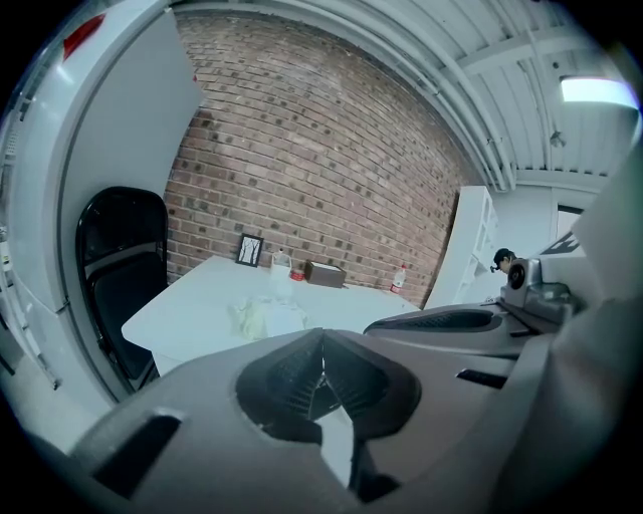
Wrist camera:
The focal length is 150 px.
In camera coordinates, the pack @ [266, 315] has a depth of 29.9 cm.
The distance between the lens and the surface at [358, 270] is 98.9 cm.
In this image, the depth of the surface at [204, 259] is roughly 66.8 cm.
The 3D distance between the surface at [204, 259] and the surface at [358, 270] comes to 90.9 cm.
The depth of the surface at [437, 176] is 107.3 cm.
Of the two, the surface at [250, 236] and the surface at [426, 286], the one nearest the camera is the surface at [250, 236].
